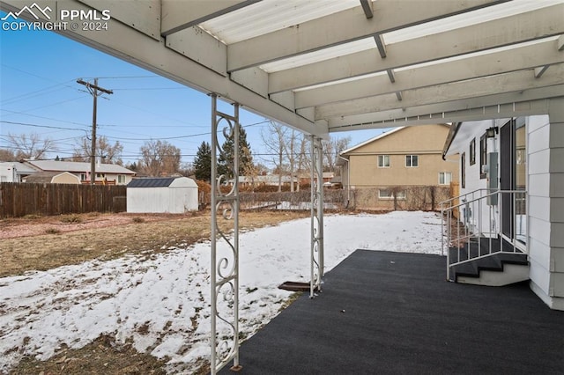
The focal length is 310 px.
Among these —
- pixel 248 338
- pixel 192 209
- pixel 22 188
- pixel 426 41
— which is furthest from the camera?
pixel 192 209

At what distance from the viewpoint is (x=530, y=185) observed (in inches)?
152

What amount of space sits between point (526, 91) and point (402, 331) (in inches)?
105

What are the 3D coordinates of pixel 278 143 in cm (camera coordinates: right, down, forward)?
(-23, -333, 2331)

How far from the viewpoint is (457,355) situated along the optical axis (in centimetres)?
242

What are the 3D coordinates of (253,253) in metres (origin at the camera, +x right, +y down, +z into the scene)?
(-0.59, 1.37, 6.43)

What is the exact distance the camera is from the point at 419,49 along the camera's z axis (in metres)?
2.07

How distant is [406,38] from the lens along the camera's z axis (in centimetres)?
208

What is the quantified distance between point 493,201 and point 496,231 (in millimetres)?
641

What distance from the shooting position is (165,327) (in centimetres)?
317

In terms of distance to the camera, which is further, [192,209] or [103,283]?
[192,209]

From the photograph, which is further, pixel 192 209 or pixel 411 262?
pixel 192 209

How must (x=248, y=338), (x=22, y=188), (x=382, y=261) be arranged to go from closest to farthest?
(x=248, y=338) → (x=382, y=261) → (x=22, y=188)

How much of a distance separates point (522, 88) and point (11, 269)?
7.59 metres

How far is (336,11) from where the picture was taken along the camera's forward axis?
1.74 meters

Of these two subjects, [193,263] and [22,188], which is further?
[22,188]

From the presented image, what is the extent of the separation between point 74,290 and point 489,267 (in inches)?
223

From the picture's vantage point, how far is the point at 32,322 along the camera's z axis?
130 inches

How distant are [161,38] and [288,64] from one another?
3.75 ft

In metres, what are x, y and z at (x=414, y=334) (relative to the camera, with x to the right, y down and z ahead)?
(1.18, 1.31, 2.78)

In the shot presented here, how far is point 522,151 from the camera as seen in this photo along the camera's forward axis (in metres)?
4.38

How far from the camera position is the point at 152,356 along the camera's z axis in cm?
263

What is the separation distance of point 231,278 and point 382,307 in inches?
79.0
